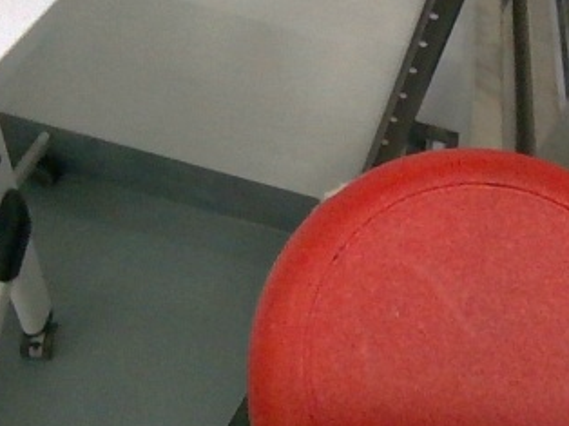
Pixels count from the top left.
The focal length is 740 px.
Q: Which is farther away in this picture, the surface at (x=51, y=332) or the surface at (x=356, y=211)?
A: the surface at (x=51, y=332)
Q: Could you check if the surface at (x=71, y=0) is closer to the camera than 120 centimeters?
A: yes
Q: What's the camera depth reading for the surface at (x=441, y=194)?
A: approx. 6.5 centimeters
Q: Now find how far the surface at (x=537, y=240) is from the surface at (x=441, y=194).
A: approx. 0.9 centimeters
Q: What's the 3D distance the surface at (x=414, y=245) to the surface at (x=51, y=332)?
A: approx. 125.5 centimeters
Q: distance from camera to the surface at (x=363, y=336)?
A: approx. 5.8 centimeters
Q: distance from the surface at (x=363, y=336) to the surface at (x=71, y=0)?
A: approx. 72.1 centimeters
